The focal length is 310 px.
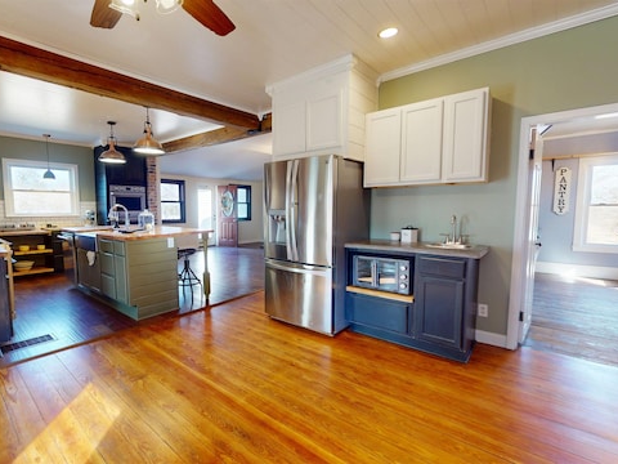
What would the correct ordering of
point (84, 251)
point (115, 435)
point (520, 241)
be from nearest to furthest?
point (115, 435) → point (520, 241) → point (84, 251)

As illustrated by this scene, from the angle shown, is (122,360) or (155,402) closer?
(155,402)

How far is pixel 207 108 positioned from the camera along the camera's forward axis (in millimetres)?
3763

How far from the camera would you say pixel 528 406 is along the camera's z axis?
2.11m

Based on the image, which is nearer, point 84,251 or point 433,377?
point 433,377

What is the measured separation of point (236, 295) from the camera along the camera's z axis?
432 centimetres

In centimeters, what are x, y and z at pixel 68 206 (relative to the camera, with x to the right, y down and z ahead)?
(-483, -50, 568)

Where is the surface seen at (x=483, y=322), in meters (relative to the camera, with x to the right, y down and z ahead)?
(1.57, 0.83, 3.04)

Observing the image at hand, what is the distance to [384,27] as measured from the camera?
2481 mm

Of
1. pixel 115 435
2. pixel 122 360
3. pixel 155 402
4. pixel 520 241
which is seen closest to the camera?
pixel 115 435

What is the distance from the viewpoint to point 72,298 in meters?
3.94

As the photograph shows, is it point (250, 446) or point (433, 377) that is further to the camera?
point (433, 377)

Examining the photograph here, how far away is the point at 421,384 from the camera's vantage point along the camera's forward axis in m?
2.31

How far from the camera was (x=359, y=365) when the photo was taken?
2538 millimetres

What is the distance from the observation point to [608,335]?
3290 mm

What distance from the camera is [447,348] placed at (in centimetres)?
267

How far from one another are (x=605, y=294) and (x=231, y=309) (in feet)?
16.8

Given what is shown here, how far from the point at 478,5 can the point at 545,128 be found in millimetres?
1598

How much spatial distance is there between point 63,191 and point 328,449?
664cm

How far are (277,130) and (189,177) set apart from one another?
6.39m

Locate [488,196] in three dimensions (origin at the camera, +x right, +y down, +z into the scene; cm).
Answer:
(157, -31, 296)

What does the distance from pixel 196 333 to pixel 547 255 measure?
20.9ft

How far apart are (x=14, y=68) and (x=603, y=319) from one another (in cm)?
621
